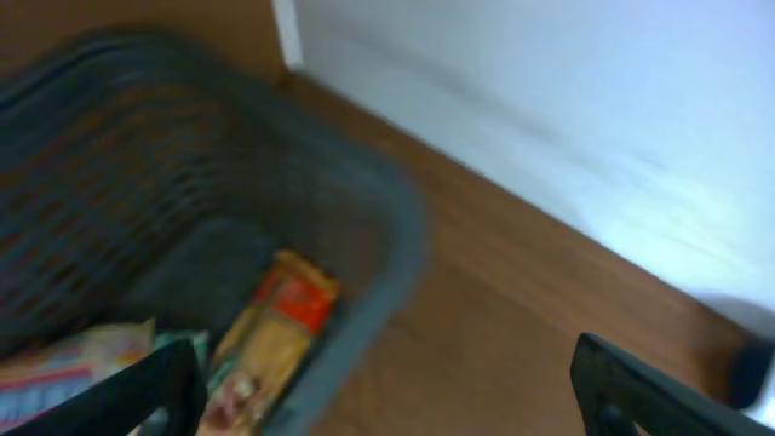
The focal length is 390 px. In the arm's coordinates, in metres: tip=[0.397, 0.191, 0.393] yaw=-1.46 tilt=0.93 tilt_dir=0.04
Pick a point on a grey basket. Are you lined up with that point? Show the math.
Grey basket: pixel (400, 242)
Going straight down, the gripper lands at: (349, 406)
Offset right in the image ≈ 0.021 m
Offset up in the image ≈ 0.086 m
Image right, in the arm's axes = (cos(yaw), sin(yaw)) = (cos(-1.46), sin(-1.46)) = (0.111, -0.994)
Image up, in the arm's axes = (-sin(yaw), cos(yaw)) = (0.994, 0.111)
Move = offset right × image right + offset up × image up = 0.021 × (0.111, -0.994) + 0.086 × (0.994, 0.111) = (0.088, -0.011) m
New position = tip + move = (0.397, 0.191) + (0.088, -0.011) = (0.485, 0.180) m
Length of the move = √(0.088² + (-0.011)²) = 0.089 m
Lined up (within 0.02 m)? 0.089 ≥ 0.02, so no
